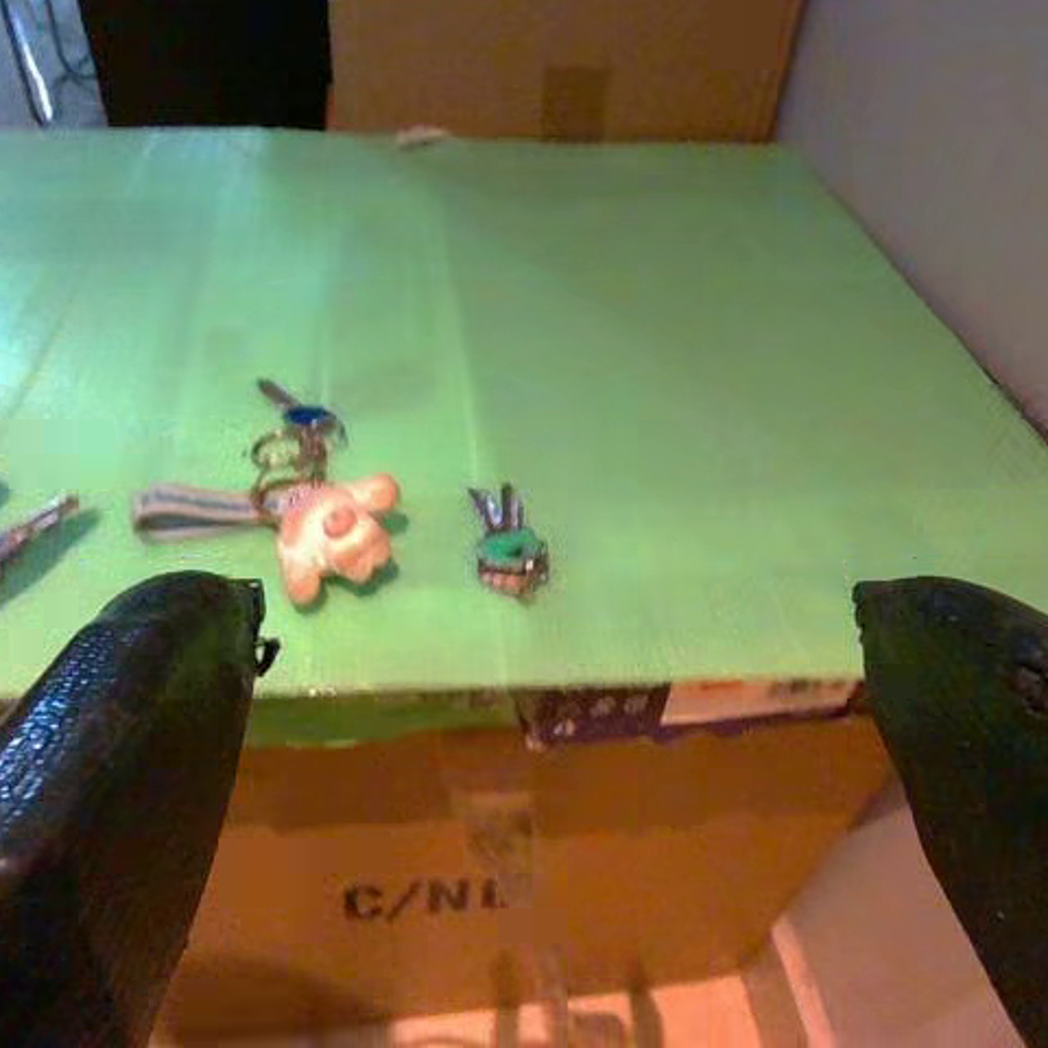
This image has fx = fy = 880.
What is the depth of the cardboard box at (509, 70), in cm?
56.4
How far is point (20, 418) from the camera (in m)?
0.342
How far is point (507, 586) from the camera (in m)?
0.292
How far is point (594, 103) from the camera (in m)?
0.570
